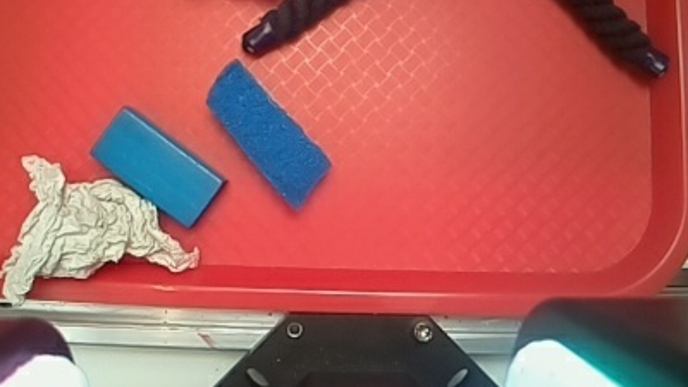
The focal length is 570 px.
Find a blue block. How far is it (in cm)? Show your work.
Position in the image: (150, 162)
Endpoints: (107, 130), (206, 205)
Apparent size = √((206 − 107)² + (205 − 130)²) = 124 px
True size ≈ 6.0 cm
Distance = focal length × true size / apparent size = 570 × 6.0 / 124 = 27.6 cm
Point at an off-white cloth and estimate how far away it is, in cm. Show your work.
Position in the image: (81, 227)
Endpoints: (21, 229), (191, 267)
Apparent size = √((191 − 21)² + (267 − 229)²) = 174 px
True size ≈ 7.9 cm
Distance = focal length × true size / apparent size = 570 × 7.9 / 174 = 25.9 cm
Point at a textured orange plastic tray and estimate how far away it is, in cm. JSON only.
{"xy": [513, 171], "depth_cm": 28.0}
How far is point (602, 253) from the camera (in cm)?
27.6
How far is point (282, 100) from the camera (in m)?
0.287
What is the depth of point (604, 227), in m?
0.276
